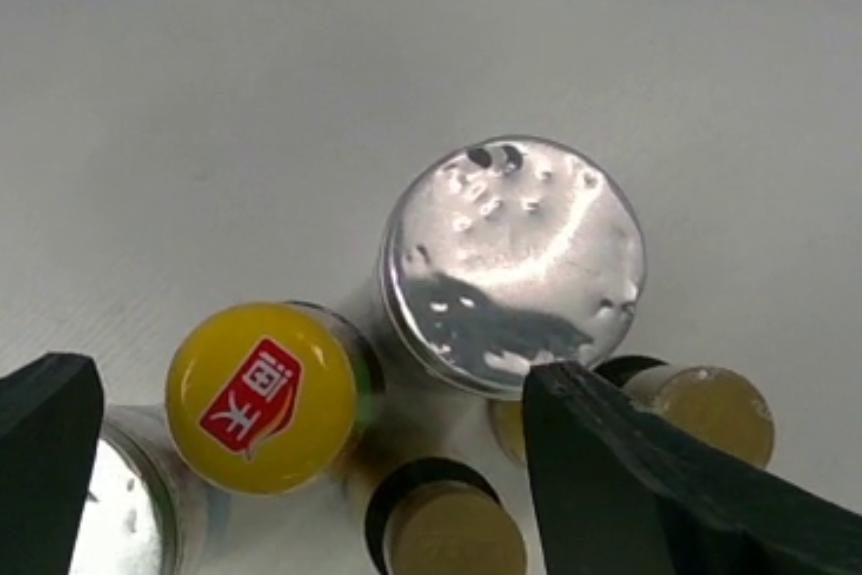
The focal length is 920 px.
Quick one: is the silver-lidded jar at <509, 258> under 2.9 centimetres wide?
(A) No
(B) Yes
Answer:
A
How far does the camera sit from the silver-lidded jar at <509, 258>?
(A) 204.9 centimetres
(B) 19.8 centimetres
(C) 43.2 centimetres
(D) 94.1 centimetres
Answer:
B
